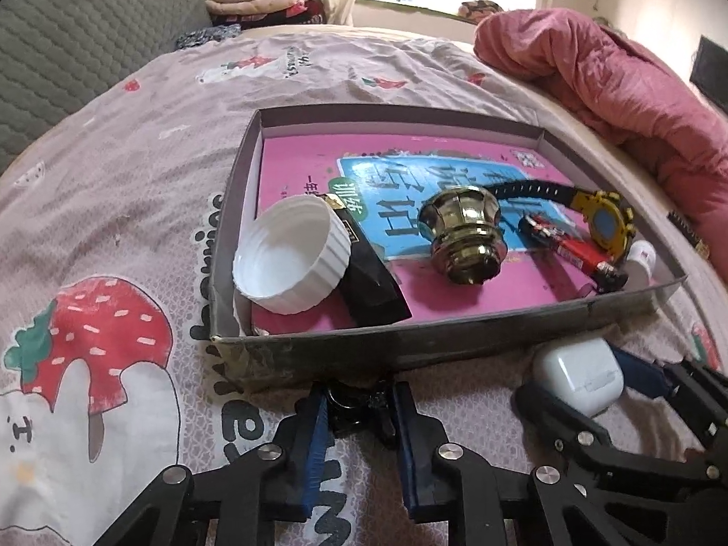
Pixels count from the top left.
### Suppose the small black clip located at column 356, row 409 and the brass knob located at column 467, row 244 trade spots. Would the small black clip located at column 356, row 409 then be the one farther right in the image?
yes

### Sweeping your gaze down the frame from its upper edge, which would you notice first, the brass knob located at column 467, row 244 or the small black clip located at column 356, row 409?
the brass knob

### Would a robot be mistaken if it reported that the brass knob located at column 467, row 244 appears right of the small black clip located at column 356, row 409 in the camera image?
no

